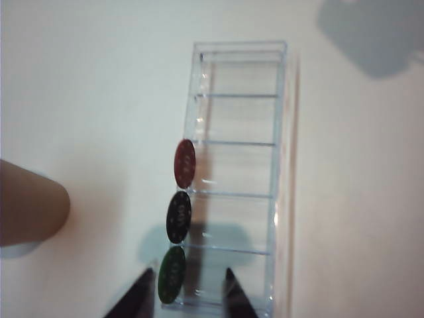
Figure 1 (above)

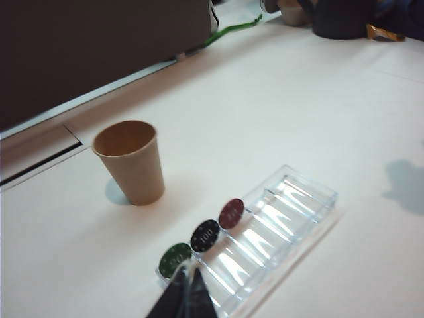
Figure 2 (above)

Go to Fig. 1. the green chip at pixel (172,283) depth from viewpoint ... 8.2 inches.
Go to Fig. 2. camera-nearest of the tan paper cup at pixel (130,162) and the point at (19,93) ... The tan paper cup at pixel (130,162).
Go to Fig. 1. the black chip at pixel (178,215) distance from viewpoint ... 8.5 inches.
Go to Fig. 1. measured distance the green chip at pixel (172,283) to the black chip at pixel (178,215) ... 1.8 inches.
